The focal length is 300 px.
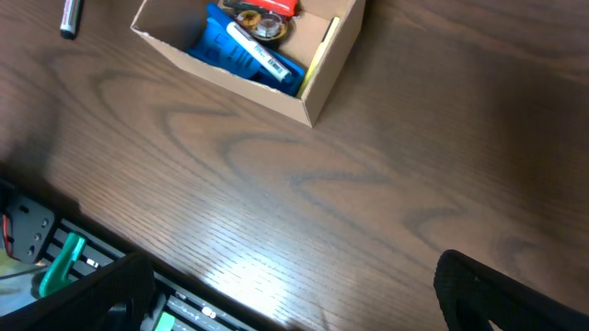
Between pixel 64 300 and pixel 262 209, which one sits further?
pixel 262 209

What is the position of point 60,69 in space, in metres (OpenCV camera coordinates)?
(-0.323, -0.133, 0.413)

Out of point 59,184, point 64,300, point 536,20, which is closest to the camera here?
point 64,300

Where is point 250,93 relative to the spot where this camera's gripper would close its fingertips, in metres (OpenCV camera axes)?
(-0.043, -0.111, 0.223)

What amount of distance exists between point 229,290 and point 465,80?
36.0cm

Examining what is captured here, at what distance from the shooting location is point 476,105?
0.329 metres

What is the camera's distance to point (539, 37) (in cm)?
32.7

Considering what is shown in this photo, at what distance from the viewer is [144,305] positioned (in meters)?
0.092

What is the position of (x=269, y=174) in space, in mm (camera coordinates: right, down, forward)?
(-27, 12, 354)

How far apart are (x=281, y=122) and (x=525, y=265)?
0.302 m

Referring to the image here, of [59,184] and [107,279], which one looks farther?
[59,184]

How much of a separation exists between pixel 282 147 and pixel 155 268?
0.213 metres

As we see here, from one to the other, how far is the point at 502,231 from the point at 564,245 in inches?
2.29

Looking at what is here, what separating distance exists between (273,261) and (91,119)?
307 mm

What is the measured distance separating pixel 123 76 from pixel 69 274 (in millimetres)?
257

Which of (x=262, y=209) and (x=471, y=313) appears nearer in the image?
(x=471, y=313)

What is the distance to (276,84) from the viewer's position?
0.339m

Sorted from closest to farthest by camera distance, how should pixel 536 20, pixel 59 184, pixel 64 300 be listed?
pixel 64 300, pixel 536 20, pixel 59 184

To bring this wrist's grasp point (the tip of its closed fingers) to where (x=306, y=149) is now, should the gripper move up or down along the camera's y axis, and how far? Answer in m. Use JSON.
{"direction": "up", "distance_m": 0.052}

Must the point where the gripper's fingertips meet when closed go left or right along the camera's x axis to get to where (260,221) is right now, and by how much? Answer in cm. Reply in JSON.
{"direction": "left", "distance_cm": 3.6}

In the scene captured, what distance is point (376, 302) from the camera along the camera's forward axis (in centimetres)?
32.2

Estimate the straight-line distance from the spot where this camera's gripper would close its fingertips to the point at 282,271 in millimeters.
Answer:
261

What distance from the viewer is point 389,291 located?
0.321 metres

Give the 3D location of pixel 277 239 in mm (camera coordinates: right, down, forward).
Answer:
(-17, 87, 345)

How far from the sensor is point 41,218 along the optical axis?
1.178ft

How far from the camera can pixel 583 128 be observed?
1.021ft

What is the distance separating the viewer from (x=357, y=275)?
1.075 feet
